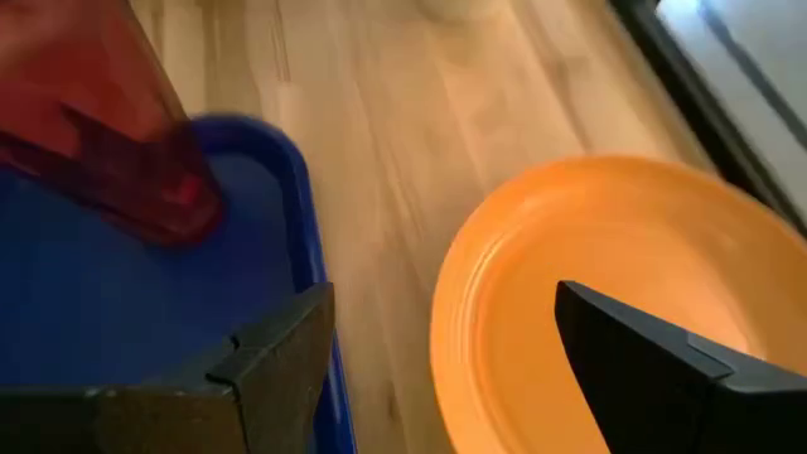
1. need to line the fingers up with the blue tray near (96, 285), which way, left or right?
Hmm, left.
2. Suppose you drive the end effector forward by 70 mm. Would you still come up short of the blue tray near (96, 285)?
yes
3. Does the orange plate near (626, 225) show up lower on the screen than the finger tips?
No.
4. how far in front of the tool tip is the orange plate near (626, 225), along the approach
Something like 0.180 m.
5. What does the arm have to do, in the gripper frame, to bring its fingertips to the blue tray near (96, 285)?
The hand-frame displacement from the fingertips to the blue tray near (96, 285) is 0.209 m to the left, 0.068 m down and 0.130 m forward.
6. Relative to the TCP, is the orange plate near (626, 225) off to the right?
yes
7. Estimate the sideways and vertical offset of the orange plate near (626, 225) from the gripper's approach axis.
Go 0.144 m to the right and 0.045 m down.
